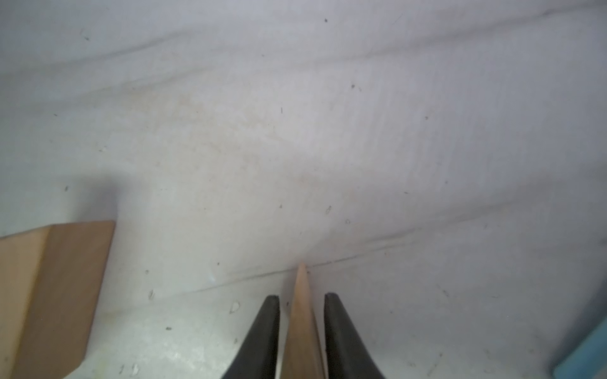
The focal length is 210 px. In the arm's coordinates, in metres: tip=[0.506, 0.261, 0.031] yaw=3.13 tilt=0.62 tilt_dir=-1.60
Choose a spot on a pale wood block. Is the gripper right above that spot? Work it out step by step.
Pale wood block: at (53, 258)
Going straight down, the gripper lands at: (301, 307)
Error right in the image ≈ -0.098 m
Error up in the image ≈ 0.021 m
Image right, in the arm's axes = (cos(yaw), sin(yaw)) = (cos(3.13), sin(3.13)) = (-1.000, 0.012)
Image up, in the arm's axes = (-sin(yaw), cos(yaw)) = (-0.012, -1.000)
Move = error right × image right + error up × image up = -0.098 × (-1.000, 0.012) + 0.021 × (-0.012, -1.000) = (0.098, -0.022) m
Goal = tip + move = (0.506, 0.261) + (0.098, -0.022) = (0.604, 0.239) m
Length of the move = √(0.098² + (-0.022)²) = 0.100 m
Lined up (within 0.02 m)? 0.100 ≥ 0.02, so no
